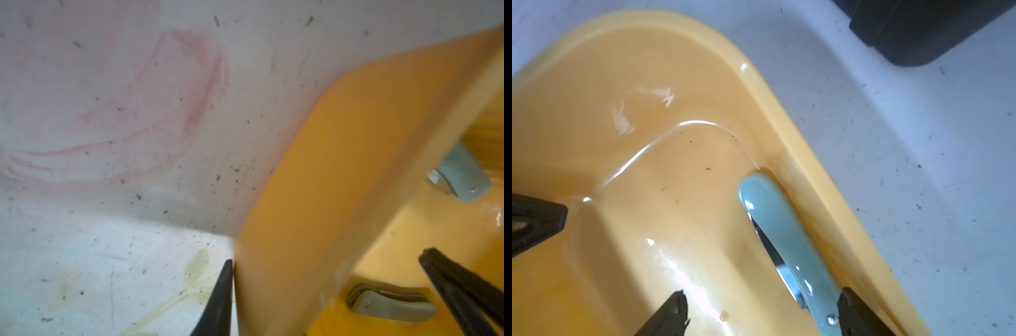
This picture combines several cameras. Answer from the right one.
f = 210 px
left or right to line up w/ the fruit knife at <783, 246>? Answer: right
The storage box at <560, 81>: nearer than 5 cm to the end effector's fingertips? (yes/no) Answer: no
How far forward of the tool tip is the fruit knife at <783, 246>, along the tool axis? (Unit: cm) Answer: approx. 2.5 cm
